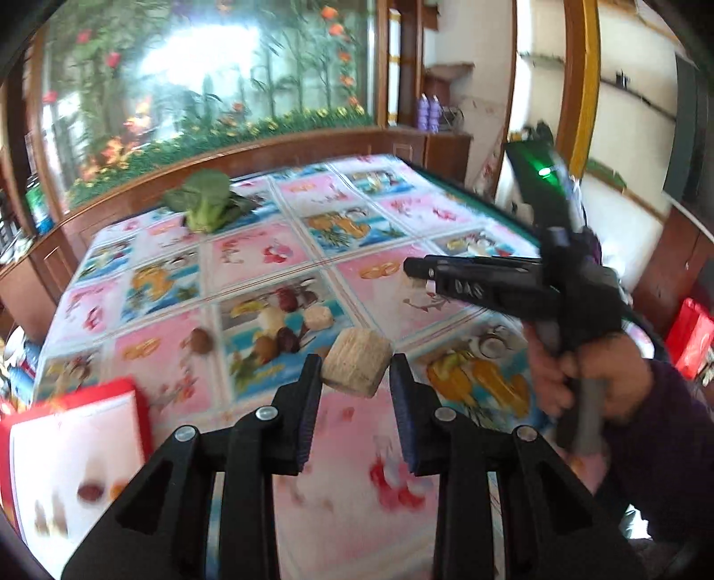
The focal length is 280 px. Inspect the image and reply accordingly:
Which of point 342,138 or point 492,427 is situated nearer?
point 492,427

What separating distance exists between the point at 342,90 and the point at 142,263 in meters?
1.333

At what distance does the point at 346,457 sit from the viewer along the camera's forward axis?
0.540 feet

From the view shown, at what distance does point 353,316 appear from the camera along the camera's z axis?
0.868 feet

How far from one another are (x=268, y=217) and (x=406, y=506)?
42.6 centimetres

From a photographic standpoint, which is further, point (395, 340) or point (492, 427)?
point (395, 340)

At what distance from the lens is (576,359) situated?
117 millimetres

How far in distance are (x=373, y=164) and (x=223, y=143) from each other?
0.856 m

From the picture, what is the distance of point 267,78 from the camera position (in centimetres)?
94.5

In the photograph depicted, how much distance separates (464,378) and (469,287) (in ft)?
0.352

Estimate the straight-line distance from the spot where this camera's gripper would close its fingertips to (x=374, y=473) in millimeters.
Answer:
90

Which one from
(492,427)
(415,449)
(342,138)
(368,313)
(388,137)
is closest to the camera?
(415,449)

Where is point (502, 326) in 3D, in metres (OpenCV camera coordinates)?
(0.153, 0.034, 0.253)

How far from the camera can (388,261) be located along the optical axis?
33.2cm

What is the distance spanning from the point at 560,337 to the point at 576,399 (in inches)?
2.23

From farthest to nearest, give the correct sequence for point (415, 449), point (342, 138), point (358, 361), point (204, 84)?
1. point (342, 138)
2. point (204, 84)
3. point (358, 361)
4. point (415, 449)

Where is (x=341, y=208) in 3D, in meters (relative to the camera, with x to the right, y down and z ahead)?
(-0.021, -0.144, 0.446)

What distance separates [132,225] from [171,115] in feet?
2.684

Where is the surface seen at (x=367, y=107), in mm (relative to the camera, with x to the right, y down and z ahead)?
(73, -1012, 1239)

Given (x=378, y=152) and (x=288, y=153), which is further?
(x=378, y=152)

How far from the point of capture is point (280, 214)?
0.430 metres

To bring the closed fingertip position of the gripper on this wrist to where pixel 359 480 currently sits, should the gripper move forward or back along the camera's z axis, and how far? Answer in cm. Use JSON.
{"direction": "forward", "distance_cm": 2.2}

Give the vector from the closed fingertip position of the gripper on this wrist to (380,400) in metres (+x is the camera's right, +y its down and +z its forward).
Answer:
(0.021, 0.047, 0.069)

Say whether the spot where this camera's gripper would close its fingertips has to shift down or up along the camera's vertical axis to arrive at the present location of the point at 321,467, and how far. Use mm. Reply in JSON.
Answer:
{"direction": "down", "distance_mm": 83}

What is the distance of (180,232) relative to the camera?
403 mm

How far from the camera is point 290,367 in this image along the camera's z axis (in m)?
0.221

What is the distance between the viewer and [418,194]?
1.646 ft
